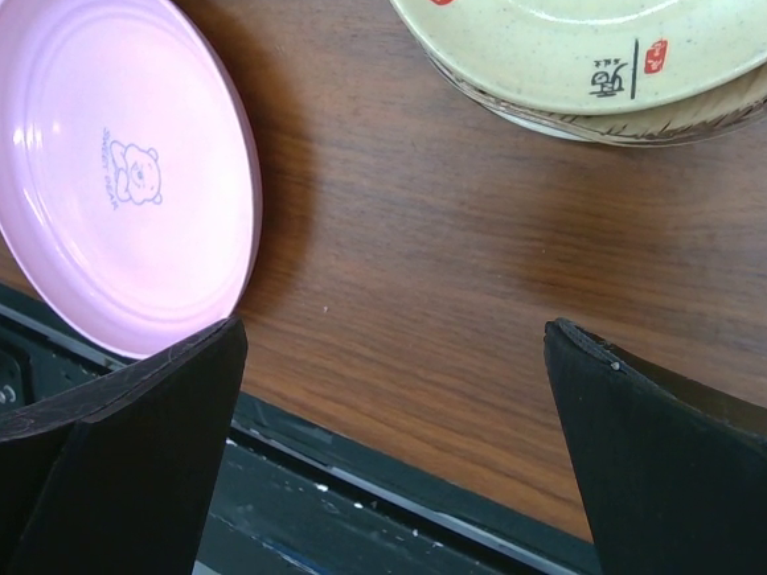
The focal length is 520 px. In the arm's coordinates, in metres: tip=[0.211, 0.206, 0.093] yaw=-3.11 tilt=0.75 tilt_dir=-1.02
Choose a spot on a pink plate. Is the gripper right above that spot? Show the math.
Pink plate: pixel (114, 142)
Going straight down, the gripper lands at: (476, 265)
Error right in the image ≈ -0.201 m
Error up in the image ≈ 0.051 m
Image right, in the arm's axes = (cos(yaw), sin(yaw)) = (cos(-3.11), sin(-3.11)) = (-1.000, -0.032)
Image up, in the arm's axes = (-sin(yaw), cos(yaw)) = (0.032, -1.000)
Move = error right * image right + error up * image up = -0.201 * (-1.000, -0.032) + 0.051 * (0.032, -1.000) = (0.203, -0.045) m
Goal = tip + move = (0.211, 0.206) + (0.203, -0.045) = (0.414, 0.161) m
Distance to move = sqrt(0.203^2 + (-0.045)^2) = 0.208 m
Lined up (within 0.02 m)? 0.208 >= 0.02, so no
